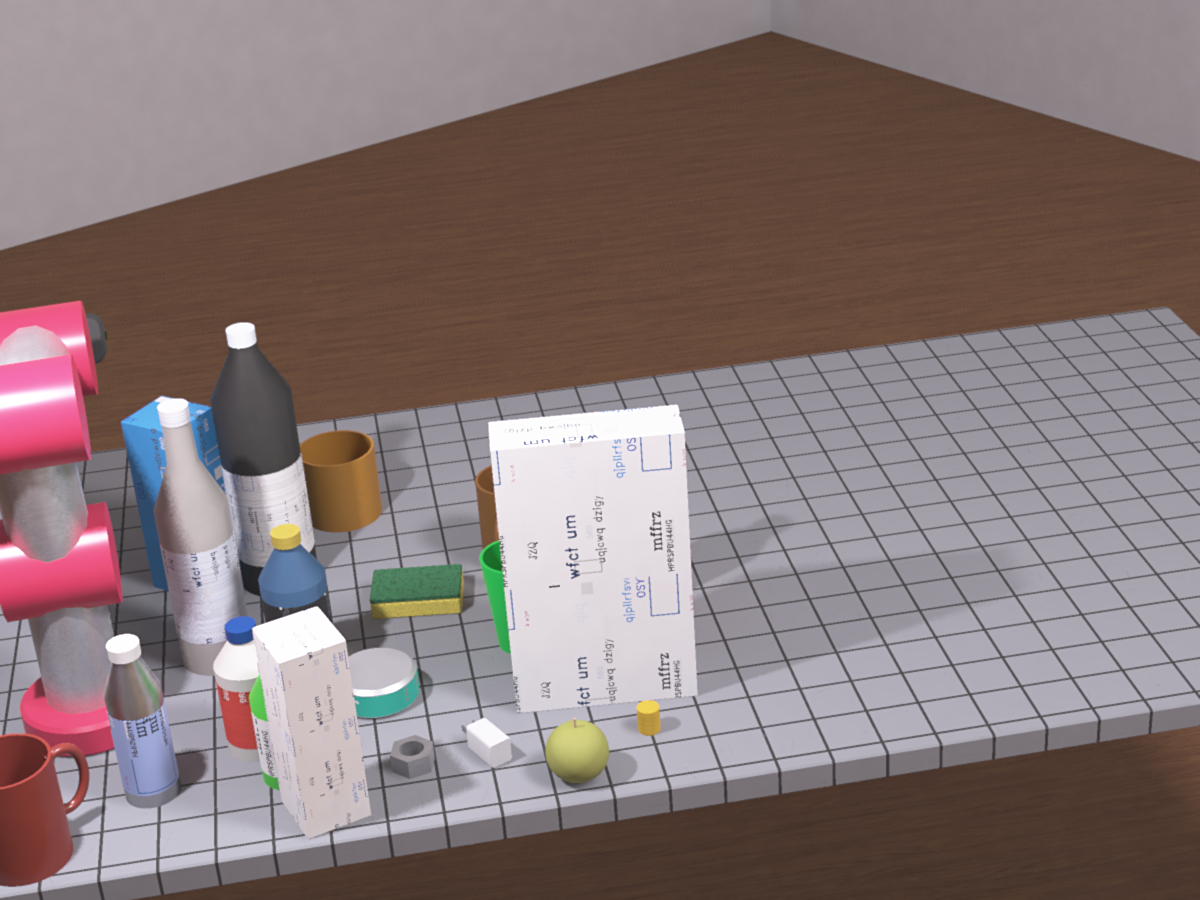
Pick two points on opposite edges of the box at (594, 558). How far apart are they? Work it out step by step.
True size ≈ 18.1 cm
Edges: (502, 567), (689, 549)
Apparent size = √((689 − 502)² + (567 − 549)²) = 188 px
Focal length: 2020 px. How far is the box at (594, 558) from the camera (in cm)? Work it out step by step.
Distance = focal length × true size / apparent size = 2020 × 18.1 / 188 = 194.5 cm
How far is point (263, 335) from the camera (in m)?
4.529
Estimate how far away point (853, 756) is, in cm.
193.6
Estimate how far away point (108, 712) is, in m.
1.895
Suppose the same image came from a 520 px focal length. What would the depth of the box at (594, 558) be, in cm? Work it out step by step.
Distance = focal length × true size / apparent size = 520 × 18.1 / 188 = 50.1 cm
